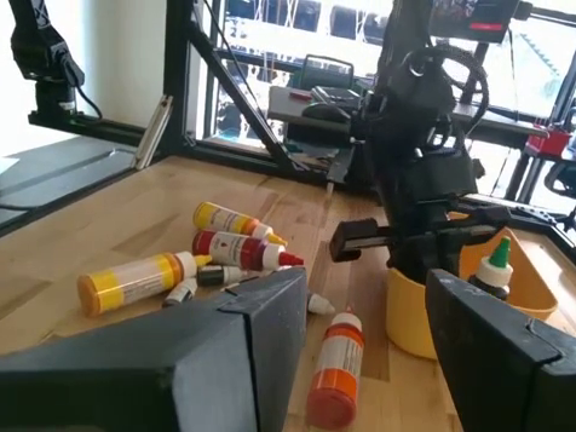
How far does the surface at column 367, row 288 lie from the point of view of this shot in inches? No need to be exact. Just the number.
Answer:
17
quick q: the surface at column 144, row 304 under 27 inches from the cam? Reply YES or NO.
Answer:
YES
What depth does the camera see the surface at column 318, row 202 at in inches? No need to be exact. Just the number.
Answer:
26
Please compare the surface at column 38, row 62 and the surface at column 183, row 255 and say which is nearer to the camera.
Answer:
surface at column 183, row 255
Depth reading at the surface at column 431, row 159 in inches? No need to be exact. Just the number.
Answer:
13
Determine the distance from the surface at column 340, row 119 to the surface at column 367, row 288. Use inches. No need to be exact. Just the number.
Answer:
25
